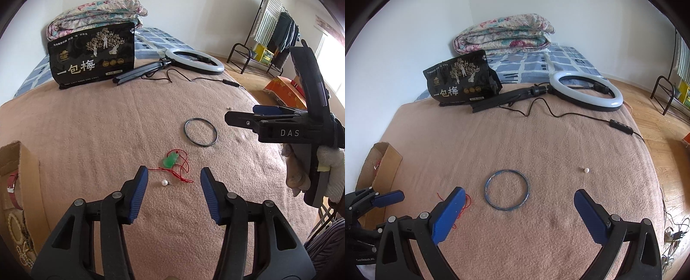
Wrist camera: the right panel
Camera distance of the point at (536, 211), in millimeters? Depth: 175 millimeters.
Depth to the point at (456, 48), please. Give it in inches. Estimated at 27.9 inches.
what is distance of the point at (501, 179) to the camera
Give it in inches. About 8.3 inches.
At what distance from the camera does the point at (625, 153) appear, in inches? Depth: 8.2 inches.
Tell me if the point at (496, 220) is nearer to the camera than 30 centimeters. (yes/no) yes
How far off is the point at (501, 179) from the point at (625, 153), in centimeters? 25.1 centimeters
